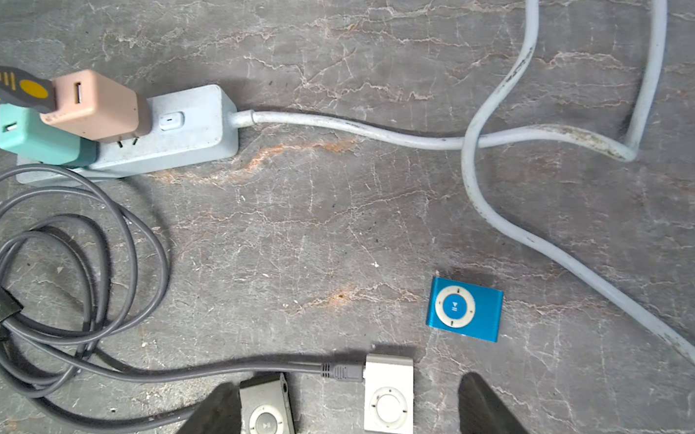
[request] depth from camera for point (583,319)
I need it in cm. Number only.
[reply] 19.4
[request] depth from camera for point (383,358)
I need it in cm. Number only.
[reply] 20.0
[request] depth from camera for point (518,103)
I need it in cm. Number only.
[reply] 22.1
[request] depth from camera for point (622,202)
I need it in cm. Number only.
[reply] 20.1
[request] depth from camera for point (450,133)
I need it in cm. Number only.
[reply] 22.6
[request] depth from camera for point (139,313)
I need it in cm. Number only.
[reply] 23.7
